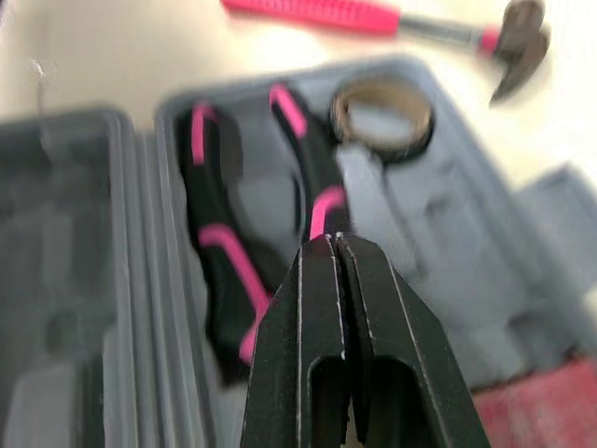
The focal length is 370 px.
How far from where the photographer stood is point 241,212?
14.2 cm

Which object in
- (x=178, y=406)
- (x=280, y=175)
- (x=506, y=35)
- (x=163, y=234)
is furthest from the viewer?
(x=506, y=35)

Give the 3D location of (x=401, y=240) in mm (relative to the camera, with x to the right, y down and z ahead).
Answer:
(35, 5, 127)

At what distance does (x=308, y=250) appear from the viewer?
80 mm

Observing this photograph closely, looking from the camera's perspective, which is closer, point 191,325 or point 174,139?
point 191,325

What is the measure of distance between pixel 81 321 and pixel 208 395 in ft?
0.167

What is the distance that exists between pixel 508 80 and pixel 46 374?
22.4cm

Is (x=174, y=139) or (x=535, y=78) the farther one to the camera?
(x=535, y=78)

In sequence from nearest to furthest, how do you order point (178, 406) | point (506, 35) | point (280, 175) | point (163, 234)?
point (178, 406) → point (163, 234) → point (280, 175) → point (506, 35)

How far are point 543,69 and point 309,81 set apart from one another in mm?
138

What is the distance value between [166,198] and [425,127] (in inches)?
4.14

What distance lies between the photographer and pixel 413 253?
134 mm

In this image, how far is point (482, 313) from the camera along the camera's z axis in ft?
0.395

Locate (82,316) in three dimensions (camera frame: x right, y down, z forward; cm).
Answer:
(-7.1, 3.0, 11.8)

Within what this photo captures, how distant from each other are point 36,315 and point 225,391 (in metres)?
0.069

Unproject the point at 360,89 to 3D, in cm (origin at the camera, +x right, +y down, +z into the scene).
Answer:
(2.6, -5.7, 15.4)

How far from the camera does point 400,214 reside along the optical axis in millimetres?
140

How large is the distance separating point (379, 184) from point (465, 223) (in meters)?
0.036

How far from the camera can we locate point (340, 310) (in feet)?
0.204

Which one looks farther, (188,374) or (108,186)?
(108,186)

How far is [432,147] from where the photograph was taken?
15.0cm

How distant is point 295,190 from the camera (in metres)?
0.148

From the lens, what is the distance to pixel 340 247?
0.082m
